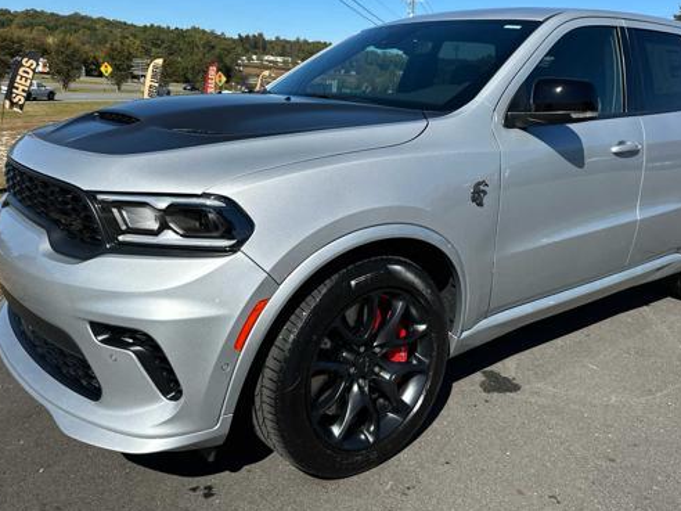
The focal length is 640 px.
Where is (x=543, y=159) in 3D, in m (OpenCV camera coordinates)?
(0.90, -0.43, 2.80)

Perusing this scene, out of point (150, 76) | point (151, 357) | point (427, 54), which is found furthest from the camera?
point (150, 76)

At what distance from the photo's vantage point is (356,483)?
259cm

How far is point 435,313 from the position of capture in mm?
2586

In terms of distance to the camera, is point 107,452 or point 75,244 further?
point 107,452

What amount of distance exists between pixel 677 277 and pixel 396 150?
10.0 feet

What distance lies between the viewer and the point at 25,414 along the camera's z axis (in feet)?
10.2

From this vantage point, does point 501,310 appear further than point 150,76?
No

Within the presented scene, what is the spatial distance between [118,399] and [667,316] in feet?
12.1

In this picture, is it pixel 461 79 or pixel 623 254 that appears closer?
pixel 461 79

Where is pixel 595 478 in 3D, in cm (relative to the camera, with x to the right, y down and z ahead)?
(104, 90, 260)

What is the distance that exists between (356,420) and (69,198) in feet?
4.38

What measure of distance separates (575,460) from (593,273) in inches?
40.9

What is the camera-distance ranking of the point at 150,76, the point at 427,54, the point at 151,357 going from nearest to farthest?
the point at 151,357 → the point at 427,54 → the point at 150,76

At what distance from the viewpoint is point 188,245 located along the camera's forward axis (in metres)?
1.97

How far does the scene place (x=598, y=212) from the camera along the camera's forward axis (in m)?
3.16

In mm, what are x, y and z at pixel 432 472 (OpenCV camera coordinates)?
(376, 881, 2635)

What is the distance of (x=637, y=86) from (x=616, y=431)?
186 centimetres

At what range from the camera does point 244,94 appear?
3276 mm

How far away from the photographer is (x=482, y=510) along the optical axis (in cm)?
241

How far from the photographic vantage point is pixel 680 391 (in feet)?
10.9

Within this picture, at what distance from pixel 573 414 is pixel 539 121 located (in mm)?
1416

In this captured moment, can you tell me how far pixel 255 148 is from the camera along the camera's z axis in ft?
7.05
